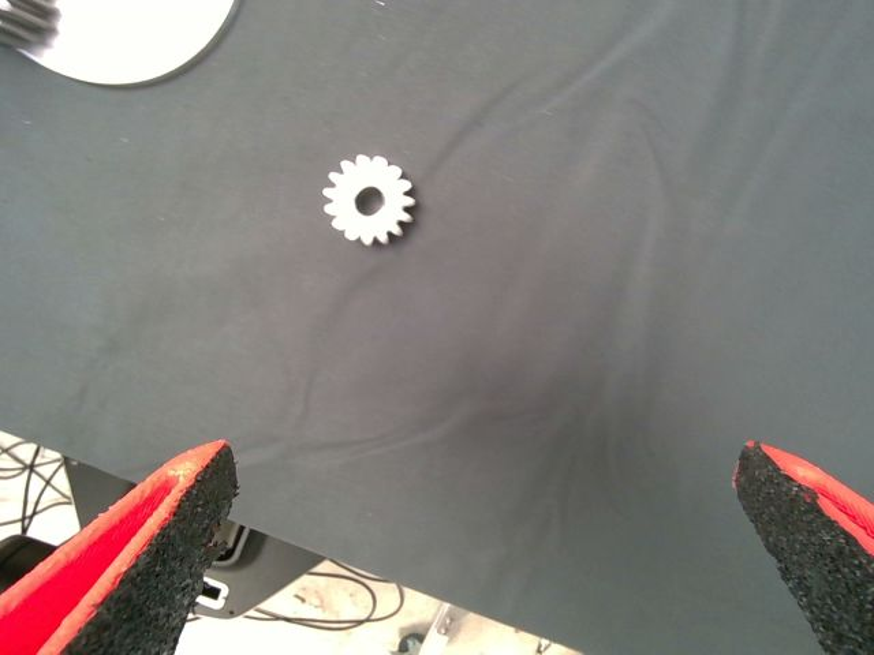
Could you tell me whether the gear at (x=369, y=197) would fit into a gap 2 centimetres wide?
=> No
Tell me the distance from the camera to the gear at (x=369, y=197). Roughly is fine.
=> ~26 centimetres
